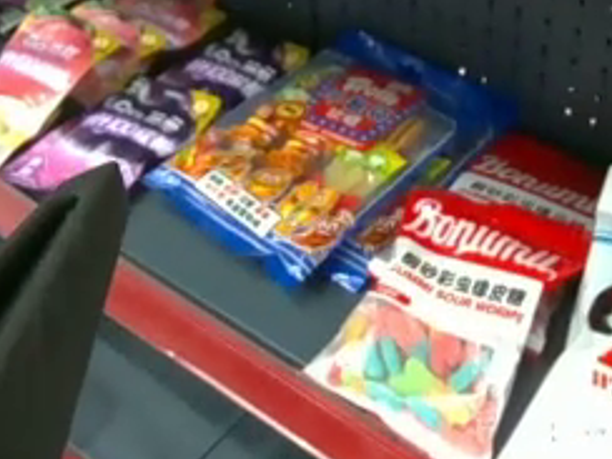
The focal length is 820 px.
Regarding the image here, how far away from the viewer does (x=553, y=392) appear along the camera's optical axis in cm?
46.4

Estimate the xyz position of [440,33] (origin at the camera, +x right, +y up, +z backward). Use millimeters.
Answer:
(114, 160, -673)

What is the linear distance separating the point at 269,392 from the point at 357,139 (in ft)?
0.667

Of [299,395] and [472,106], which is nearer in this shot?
[299,395]

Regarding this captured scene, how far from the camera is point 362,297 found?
558 millimetres

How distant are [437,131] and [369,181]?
2.94 inches

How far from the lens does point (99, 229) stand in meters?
0.122

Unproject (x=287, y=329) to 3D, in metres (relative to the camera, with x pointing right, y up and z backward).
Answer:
(-0.009, -0.066, -0.546)

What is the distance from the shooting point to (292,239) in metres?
0.560

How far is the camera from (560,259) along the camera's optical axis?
50.0cm

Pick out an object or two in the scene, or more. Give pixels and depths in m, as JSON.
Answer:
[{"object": "candy bags", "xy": [314, 146], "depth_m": 0.624}]

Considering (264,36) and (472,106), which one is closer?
(472,106)

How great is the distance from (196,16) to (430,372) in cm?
47.9

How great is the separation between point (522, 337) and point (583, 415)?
2.20 inches

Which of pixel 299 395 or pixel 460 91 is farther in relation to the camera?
pixel 460 91

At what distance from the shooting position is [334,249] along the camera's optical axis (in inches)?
22.06

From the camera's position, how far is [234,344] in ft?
1.801

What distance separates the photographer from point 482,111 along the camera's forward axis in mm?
646
